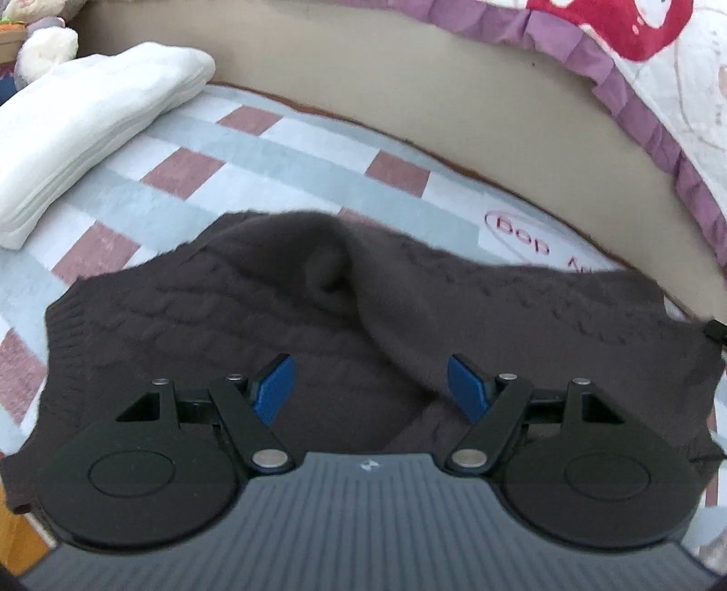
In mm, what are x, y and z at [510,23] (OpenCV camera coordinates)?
(151, -284, 256)

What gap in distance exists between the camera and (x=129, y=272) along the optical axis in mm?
206

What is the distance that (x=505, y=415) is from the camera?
78 millimetres

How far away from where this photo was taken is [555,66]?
0.917 feet

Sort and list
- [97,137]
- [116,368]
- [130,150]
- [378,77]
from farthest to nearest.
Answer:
1. [378,77]
2. [130,150]
3. [97,137]
4. [116,368]

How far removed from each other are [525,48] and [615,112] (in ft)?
0.411

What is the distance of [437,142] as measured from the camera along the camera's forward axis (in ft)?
1.349

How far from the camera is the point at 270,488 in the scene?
2.09 inches

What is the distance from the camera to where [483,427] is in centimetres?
7.3

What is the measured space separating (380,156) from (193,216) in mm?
241

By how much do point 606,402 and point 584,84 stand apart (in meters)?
0.383

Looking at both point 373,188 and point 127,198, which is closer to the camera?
point 127,198

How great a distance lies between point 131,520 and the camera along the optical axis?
0.125 feet

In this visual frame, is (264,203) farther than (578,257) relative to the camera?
No

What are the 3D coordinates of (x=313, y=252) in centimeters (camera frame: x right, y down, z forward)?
(-3.7, -2.6, 23.0)

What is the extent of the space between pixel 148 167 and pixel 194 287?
19.9 cm

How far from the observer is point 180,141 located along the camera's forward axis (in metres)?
0.331

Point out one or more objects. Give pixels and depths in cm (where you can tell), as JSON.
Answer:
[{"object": "dark brown cable-knit sweater", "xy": [227, 309]}, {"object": "checked sheet", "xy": [255, 150], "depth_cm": 35.1}, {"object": "beige padded wall", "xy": [408, 105], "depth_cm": 38.5}, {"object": "folded white blanket", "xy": [82, 137]}]
